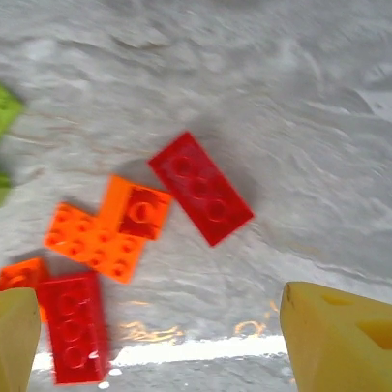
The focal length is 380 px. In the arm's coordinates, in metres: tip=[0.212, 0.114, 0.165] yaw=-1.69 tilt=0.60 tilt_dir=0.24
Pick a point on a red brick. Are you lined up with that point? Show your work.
Red brick: pixel (200, 187)
Spot straight below the gripper: (211, 245)
Offset right in the image ≈ -0.006 m
Offset up in the image ≈ 0.034 m
Image right, in the arm's axes = (cos(yaw), sin(yaw)) = (cos(-1.69), sin(-1.69)) = (-0.119, -0.993)
Image up, in the arm's axes = (-sin(yaw), cos(yaw)) = (0.993, -0.119)
Move = offset right × image right + offset up × image up = -0.006 × (-0.119, -0.993) + 0.034 × (0.993, -0.119) = (0.034, 0.002) m
Target = tip + move = (0.212, 0.114) + (0.034, 0.002) = (0.246, 0.116) m
Length of the move = √(0.034² + 0.002²) = 0.034 m
Lined up (within 0.02 m)? 0.034 ≥ 0.02, so no
